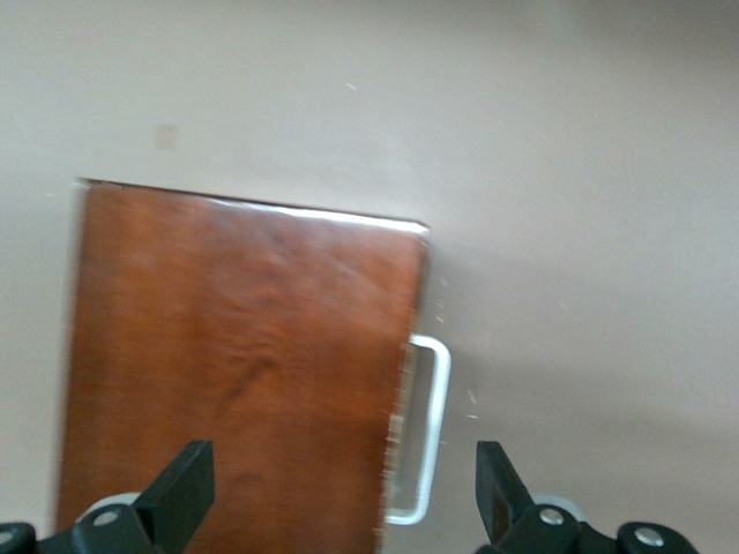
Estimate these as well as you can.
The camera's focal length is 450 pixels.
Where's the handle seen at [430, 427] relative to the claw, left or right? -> Right for the handle seen at [430, 427].
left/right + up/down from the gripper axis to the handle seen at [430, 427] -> It's 0.078 m to the right and 0.144 m down in the gripper's frame.
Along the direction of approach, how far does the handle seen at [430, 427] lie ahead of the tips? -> Close to 0.358 m.
